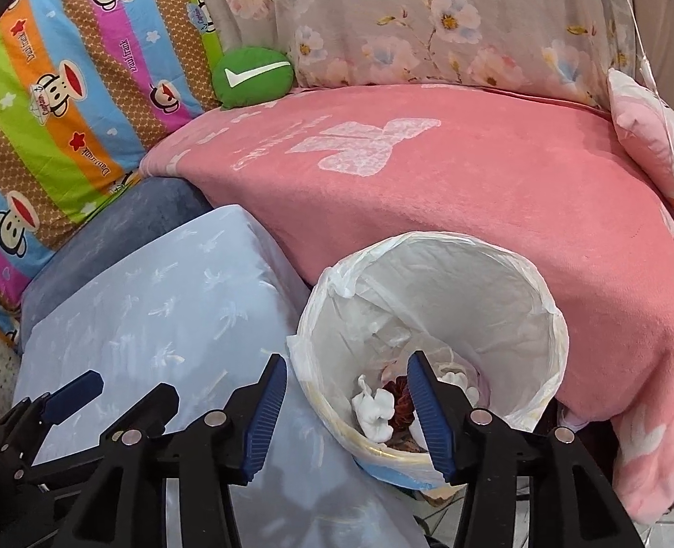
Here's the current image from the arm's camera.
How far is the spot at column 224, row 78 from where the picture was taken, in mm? 976
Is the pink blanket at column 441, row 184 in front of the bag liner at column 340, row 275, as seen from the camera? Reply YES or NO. NO
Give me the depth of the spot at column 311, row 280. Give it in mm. 552
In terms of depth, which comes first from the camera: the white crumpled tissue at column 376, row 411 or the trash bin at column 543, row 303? trash bin
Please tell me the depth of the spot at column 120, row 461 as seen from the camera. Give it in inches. 2.1
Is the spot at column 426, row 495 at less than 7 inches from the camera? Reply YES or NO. NO
